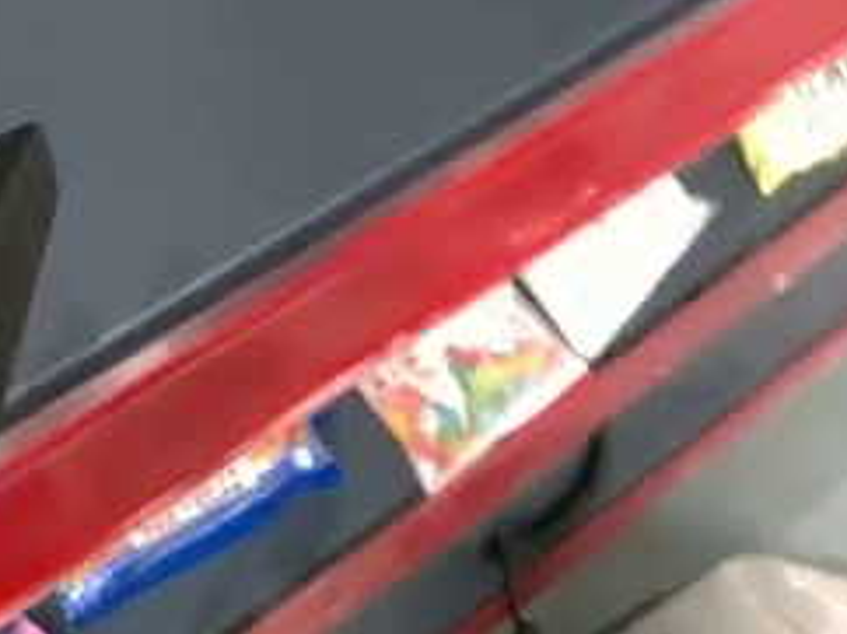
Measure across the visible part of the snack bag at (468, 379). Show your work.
Real span: about 11.5 cm
Edges: (395, 433), (545, 324)
Span in pixels = sqrt((545 - 395)^2 + (433 - 324)^2) = 185 px
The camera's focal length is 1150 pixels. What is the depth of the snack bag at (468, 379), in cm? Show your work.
Depth = focal length * real span / span in pixels = 1150 * 11.5 / 185 = 71.5 cm
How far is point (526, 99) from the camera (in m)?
0.306
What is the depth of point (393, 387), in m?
0.686
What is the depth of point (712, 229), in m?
0.770
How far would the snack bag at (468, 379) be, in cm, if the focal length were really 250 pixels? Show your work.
Depth = focal length * real span / span in pixels = 250 * 11.5 / 185 = 15.5 cm
